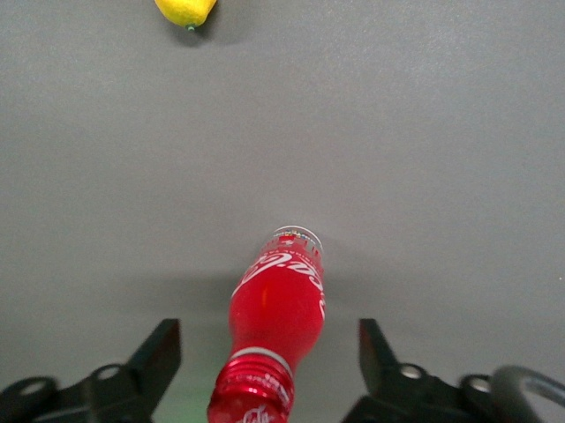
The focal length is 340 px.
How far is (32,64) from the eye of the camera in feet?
0.915

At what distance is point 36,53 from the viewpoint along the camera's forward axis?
277 mm

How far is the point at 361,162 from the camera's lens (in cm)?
27.6

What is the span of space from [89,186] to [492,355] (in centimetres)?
38.0

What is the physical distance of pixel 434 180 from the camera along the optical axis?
0.901 feet

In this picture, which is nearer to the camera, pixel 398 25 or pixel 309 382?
pixel 398 25

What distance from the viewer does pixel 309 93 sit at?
0.885 feet

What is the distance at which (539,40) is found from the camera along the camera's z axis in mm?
254

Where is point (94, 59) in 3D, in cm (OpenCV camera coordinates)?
(-15.7, -12.5, 27.5)

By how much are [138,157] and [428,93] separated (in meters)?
0.242

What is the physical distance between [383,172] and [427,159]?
0.036 m

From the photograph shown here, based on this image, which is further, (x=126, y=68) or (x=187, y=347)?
(x=187, y=347)

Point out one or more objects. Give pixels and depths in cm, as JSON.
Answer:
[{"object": "tilted coke bottle", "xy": [275, 330], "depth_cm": 14.1}]

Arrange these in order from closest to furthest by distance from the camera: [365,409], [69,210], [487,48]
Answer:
1. [365,409]
2. [487,48]
3. [69,210]

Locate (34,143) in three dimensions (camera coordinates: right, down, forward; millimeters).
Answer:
(-216, -59, 290)

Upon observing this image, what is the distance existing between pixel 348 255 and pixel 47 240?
26.8 centimetres

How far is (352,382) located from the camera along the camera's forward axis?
30.6 centimetres

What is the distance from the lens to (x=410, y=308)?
29.2cm
